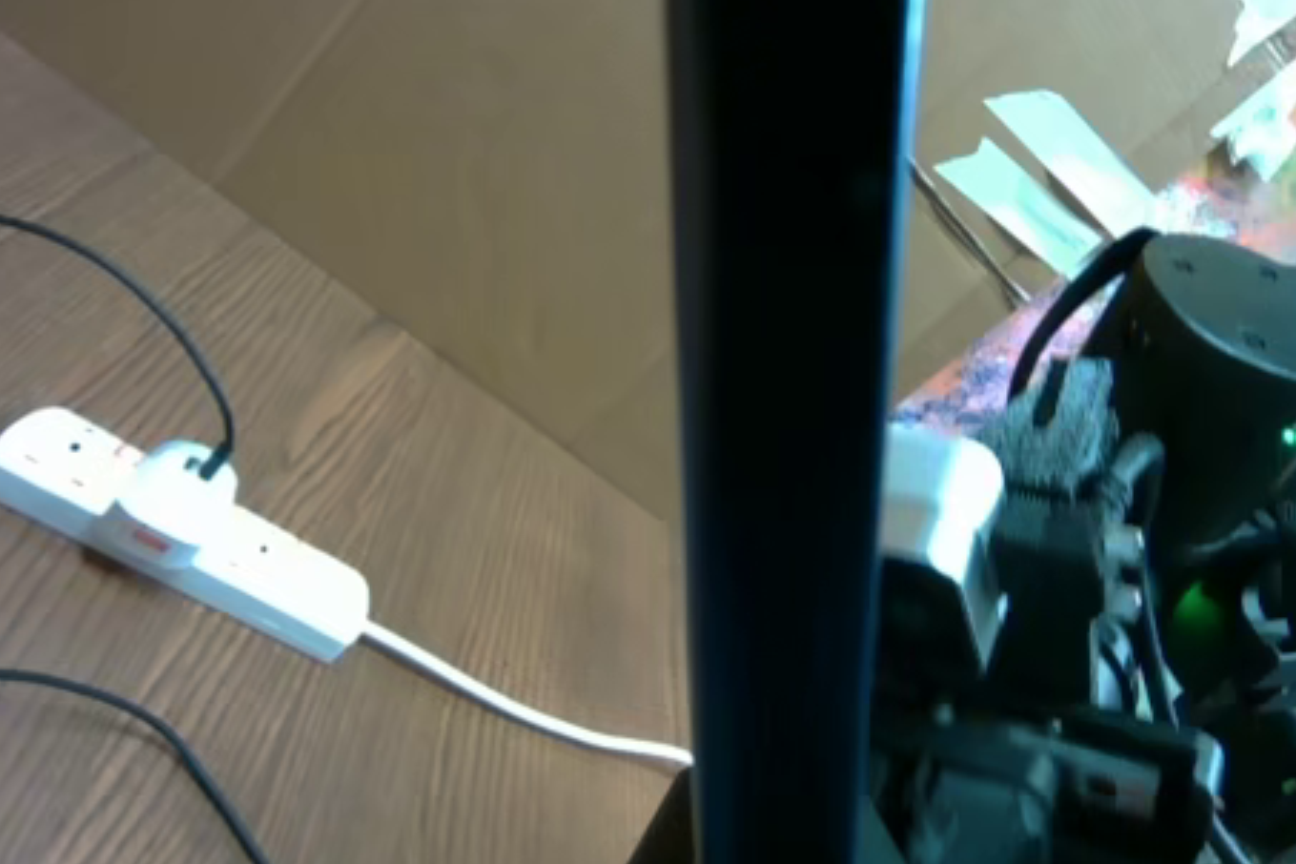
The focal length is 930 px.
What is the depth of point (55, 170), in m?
0.653
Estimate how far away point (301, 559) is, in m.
0.565
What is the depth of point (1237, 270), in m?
0.220
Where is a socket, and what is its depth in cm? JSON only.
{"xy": [284, 587], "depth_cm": 54.1}
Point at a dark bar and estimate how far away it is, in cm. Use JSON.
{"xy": [793, 47], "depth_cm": 4.1}
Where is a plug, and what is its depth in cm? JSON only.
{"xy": [164, 519], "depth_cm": 47.9}
